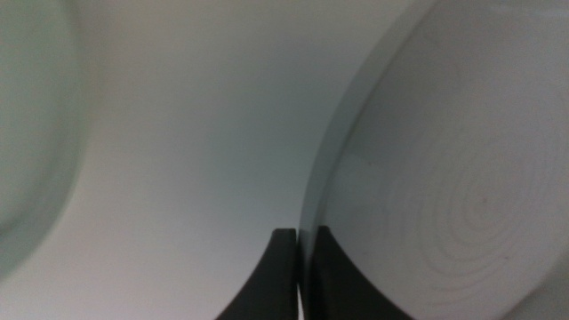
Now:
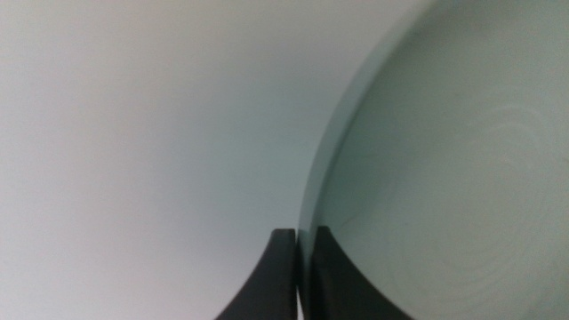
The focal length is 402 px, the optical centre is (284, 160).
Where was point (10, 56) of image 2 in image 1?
out of view
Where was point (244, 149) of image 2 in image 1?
out of view
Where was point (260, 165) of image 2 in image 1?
out of view
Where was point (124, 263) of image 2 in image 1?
out of view
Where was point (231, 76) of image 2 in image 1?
out of view
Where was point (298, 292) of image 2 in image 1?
on the gripper
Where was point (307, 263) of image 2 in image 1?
on the gripper
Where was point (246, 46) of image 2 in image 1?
out of view
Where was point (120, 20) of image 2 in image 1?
out of view
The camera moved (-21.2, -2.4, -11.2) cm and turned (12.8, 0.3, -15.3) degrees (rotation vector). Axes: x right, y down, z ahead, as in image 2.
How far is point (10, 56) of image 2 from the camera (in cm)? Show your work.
Same point in image 1: out of view, so can't triangulate
Estimated depth ≈ 24.3 cm
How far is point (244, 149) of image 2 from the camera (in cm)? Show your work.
Same point in image 1: out of view, so can't triangulate
Estimated depth ≈ 26.2 cm
